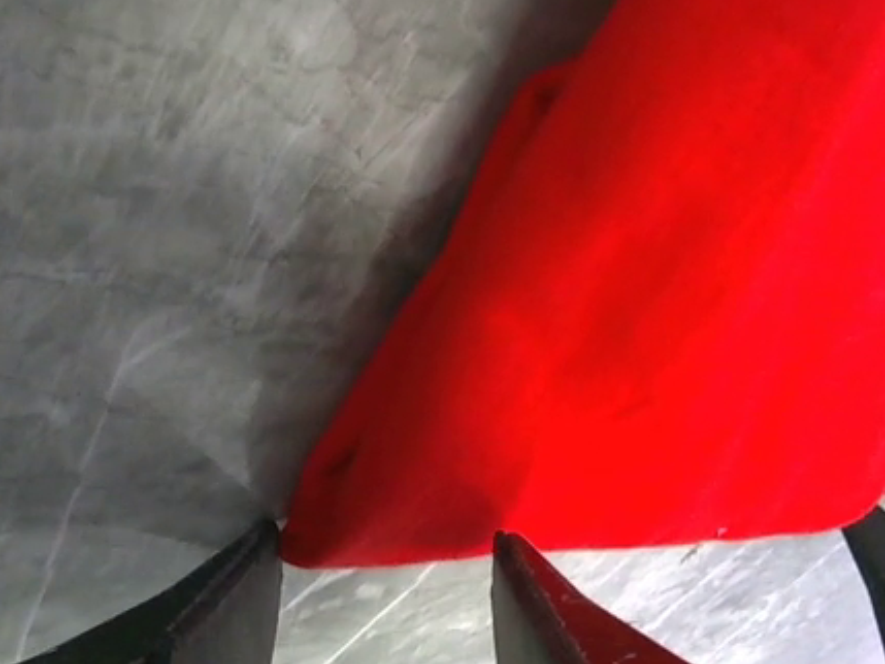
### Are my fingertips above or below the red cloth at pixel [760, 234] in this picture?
Below

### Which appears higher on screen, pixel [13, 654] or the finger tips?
The finger tips

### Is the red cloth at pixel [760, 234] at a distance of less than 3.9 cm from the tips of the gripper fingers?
No

